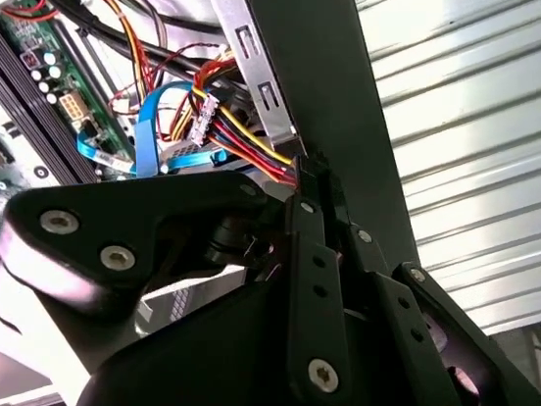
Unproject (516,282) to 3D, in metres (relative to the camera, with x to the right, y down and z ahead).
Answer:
(0.281, 0.092, 0.429)

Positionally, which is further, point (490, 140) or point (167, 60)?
point (490, 140)

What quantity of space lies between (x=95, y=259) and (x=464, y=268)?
1.420ft

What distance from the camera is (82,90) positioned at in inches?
12.25

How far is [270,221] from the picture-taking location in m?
0.118

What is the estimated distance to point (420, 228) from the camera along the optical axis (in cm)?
39.8

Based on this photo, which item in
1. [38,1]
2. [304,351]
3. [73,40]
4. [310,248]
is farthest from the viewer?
[73,40]

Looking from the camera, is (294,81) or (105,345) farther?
(294,81)

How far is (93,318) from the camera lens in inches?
2.93

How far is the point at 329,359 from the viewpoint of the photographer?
69 mm

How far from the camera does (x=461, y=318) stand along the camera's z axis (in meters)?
0.107

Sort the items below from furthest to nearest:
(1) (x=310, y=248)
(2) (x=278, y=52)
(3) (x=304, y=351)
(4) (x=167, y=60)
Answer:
(4) (x=167, y=60), (2) (x=278, y=52), (1) (x=310, y=248), (3) (x=304, y=351)

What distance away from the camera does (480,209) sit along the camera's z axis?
0.385 meters

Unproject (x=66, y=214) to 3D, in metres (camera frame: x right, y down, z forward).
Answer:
(-0.040, 0.002, 0.078)

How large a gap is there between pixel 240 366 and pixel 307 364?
12 mm

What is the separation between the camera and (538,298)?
0.439m

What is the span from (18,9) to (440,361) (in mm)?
322

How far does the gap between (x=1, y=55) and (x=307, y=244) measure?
310mm

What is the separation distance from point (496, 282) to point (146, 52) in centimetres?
42.5

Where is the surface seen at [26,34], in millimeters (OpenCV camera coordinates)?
(-179, -123, 291)

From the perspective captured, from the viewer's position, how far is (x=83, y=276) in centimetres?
6.9

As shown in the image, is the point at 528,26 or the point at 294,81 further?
the point at 528,26

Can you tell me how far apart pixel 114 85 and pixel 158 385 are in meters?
0.306
